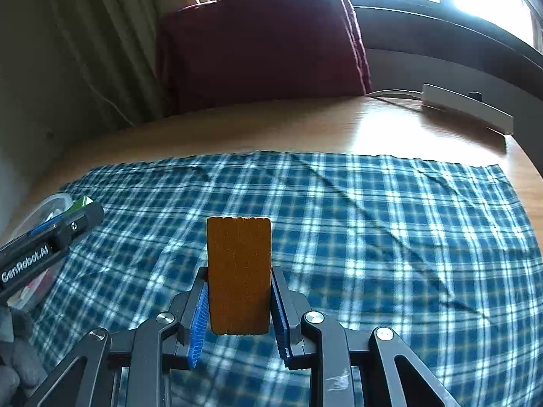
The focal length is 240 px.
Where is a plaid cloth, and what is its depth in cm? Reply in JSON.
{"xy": [428, 249], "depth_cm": 14.0}
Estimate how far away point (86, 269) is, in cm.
21.6
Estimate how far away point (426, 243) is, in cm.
14.4
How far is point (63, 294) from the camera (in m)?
0.200
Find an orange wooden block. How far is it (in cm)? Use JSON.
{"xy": [237, 243], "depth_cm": 10.4}
